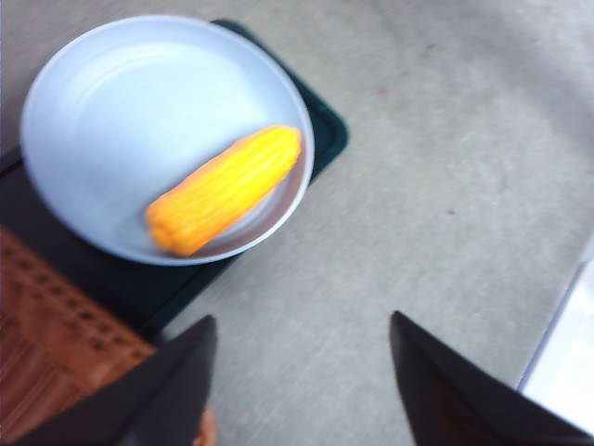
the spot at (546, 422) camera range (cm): 6.9
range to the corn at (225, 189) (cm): 29.3
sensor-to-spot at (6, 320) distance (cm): 26.1
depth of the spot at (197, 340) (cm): 10.3
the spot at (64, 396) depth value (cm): 25.6
